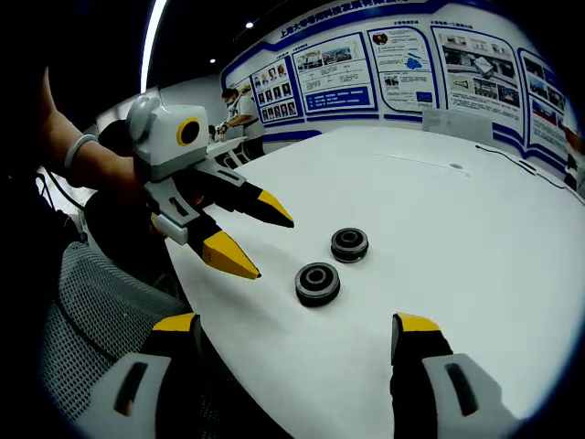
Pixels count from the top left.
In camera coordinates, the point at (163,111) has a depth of 114 mm.
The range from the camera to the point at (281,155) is 705 mm.
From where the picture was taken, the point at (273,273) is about 218 mm away.
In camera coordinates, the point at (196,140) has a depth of 157 mm.
